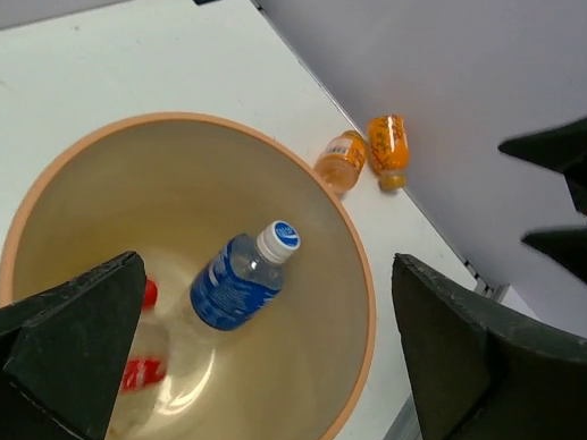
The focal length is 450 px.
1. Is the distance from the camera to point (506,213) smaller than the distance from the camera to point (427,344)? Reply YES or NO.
NO
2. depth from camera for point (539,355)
Approx. 2.6 inches
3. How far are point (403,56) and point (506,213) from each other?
Approx. 12.5 inches
